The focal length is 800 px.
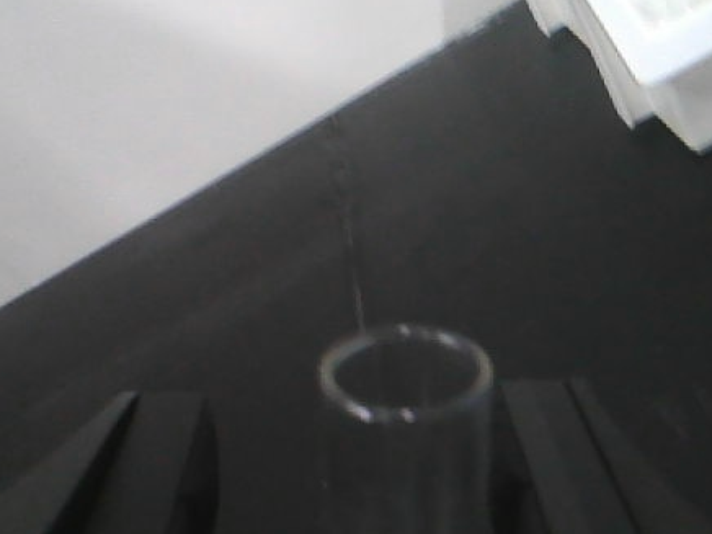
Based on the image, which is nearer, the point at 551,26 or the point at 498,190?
the point at 498,190

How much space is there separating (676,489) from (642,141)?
0.614 ft

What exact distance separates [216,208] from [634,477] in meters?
0.546

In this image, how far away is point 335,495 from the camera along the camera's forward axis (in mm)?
317

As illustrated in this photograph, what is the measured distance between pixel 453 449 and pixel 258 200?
491 mm

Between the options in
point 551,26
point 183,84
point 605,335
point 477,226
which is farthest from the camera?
point 183,84

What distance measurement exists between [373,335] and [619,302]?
119 mm

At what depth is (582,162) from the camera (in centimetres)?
39.2

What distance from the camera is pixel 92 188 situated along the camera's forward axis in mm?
625

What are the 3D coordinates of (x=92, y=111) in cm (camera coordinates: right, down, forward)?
(-19.5, -11.5, 59.1)

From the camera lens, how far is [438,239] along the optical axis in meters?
0.414

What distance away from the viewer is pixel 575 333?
31.1cm

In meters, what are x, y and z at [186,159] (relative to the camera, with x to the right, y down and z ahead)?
(-0.130, -0.083, 0.616)

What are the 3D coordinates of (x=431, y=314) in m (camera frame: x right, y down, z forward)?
(0.035, 0.022, 0.369)

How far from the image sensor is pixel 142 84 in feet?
1.908

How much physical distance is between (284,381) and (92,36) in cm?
31.2

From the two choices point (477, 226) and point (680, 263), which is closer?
point (680, 263)

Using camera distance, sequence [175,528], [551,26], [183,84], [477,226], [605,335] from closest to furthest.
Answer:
[175,528]
[605,335]
[477,226]
[551,26]
[183,84]

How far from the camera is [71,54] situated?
1.861ft

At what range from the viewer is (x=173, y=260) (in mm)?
588

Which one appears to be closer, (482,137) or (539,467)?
(539,467)

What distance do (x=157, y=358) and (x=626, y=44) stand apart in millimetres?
321

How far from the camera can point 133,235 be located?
654mm
